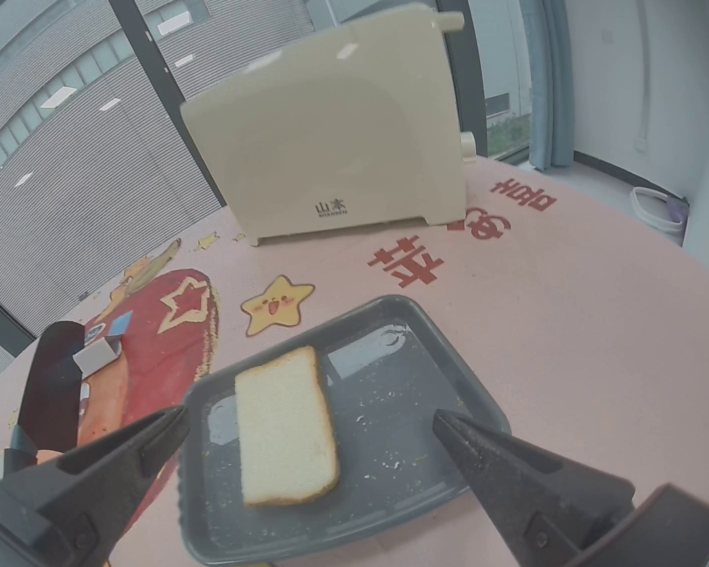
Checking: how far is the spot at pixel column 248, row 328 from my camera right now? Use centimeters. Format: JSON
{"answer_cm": 18.8}
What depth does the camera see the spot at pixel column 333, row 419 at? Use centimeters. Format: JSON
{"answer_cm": 12.3}
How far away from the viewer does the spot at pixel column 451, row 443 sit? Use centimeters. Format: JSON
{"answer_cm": 8.9}
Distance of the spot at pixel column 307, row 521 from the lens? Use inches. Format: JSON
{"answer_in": 3.4}
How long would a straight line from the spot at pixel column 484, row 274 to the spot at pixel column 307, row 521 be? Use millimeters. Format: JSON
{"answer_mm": 176}
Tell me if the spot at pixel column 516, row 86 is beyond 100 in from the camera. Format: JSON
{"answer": false}
